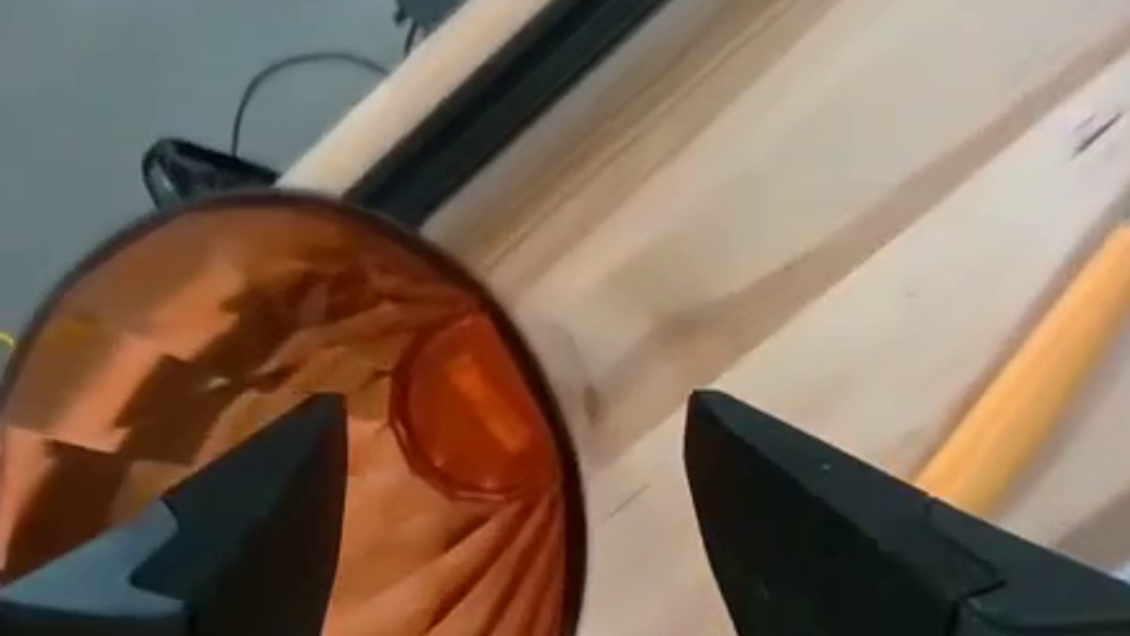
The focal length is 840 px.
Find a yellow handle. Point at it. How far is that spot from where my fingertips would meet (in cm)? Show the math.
Where the fingertips would meet: pixel (528, 433), depth ≈ 11.0 cm
Yellow handle: pixel (1002, 431), depth ≈ 21.9 cm
Forward = object depth − fingertip depth = 21.9 − 11.0 = 10.9 cm
Right of the fingertips ≈ 13.6 cm
Down from the fingertips ≈ 1.9 cm
Distance = √(forward² + right² + down²) = √(10.9² + 13.6² + 1.9²) = 17.5 cm
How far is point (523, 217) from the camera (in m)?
0.26
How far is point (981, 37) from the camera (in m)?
0.23
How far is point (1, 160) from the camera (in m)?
1.39
